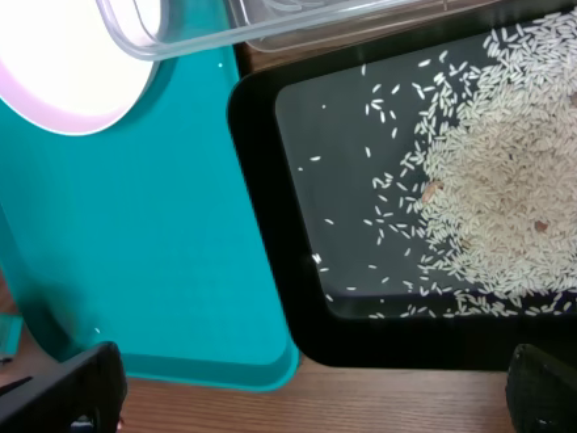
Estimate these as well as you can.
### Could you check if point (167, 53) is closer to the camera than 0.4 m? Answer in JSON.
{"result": true}

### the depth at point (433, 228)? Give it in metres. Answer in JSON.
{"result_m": 0.254}

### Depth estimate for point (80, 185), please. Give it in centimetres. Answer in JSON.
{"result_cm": 36.4}

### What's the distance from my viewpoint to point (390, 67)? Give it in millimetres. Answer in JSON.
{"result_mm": 232}

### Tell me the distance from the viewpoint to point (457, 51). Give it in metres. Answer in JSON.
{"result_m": 0.215}

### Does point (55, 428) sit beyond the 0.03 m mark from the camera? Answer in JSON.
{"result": true}

